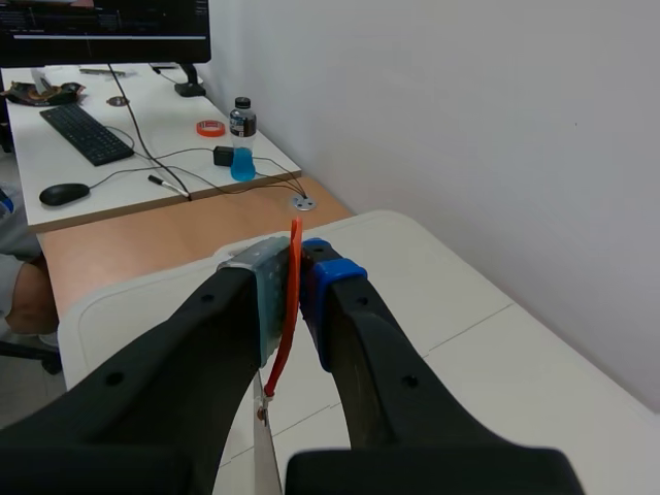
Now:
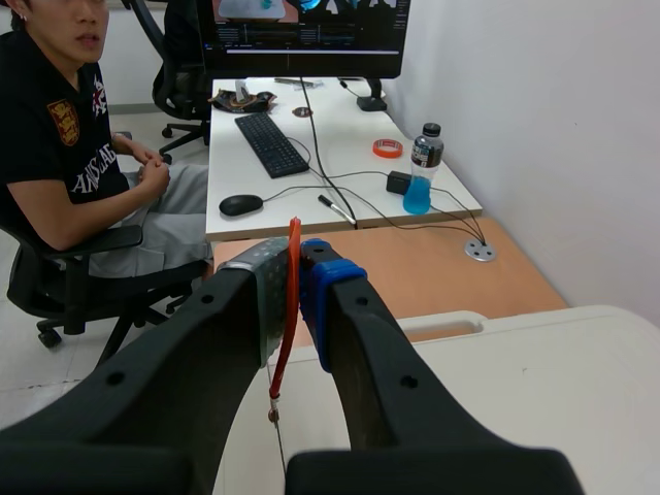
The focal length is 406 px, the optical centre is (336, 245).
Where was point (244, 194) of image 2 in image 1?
[67, 183]
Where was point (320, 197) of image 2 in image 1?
[150, 177]
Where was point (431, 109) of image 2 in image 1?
[245, 89]
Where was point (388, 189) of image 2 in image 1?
[215, 163]
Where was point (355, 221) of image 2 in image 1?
[188, 194]
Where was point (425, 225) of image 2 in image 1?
[251, 187]
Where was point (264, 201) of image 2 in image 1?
[90, 188]
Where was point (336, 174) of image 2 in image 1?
[162, 154]
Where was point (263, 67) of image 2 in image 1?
[62, 54]
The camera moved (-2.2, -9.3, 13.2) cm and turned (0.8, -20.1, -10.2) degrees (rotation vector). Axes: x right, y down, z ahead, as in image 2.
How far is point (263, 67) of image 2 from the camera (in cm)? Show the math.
Same point in image 1: (62, 54)
Lens distortion: small
Corrected for the turn = (62, 54) rotated by (-0.8, 20.1, 10.2) degrees = (266, 58)
Parallax in y = 58 - 67 = -9 px, too small to triangulate
Depth ≈ 120.7 cm
